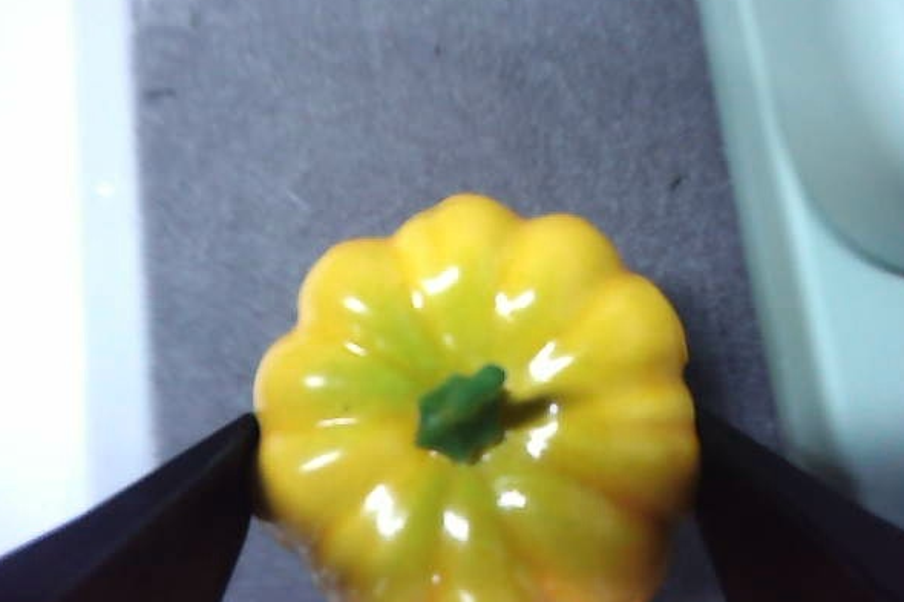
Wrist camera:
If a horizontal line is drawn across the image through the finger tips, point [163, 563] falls below it.
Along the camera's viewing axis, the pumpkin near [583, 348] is 11 cm out.
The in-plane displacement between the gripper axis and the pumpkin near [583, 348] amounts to 2 cm right and 2 cm up.
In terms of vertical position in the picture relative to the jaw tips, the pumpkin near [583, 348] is further up.
